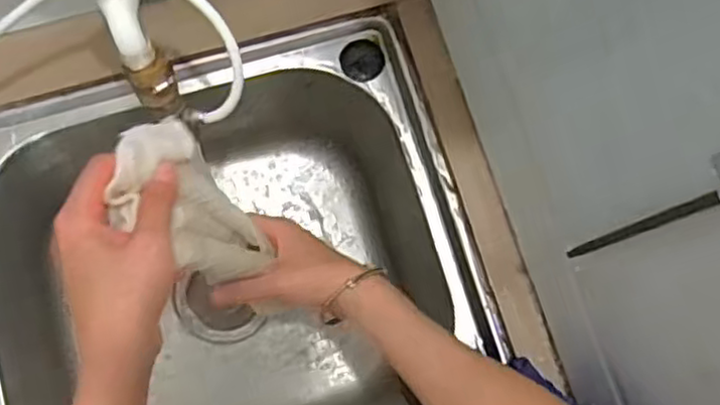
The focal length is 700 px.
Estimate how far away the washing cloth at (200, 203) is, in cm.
46.0
